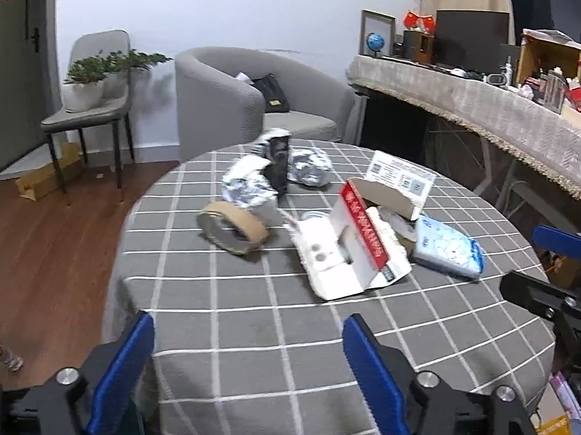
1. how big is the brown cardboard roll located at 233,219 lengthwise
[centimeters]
5.7
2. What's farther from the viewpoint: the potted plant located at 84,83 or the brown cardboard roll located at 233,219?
potted plant
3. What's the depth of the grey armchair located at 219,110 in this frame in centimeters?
98.1
